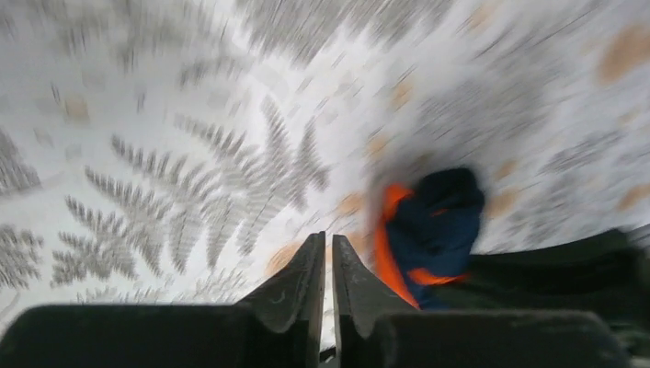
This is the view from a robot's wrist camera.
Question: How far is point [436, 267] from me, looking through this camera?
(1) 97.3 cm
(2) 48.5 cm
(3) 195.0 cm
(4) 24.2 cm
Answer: (4) 24.2 cm

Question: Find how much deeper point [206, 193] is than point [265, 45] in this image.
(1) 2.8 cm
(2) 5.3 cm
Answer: (1) 2.8 cm

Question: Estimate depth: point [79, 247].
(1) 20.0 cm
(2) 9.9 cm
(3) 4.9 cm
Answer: (1) 20.0 cm

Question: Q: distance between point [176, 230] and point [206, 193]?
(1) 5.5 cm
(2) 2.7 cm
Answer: (2) 2.7 cm

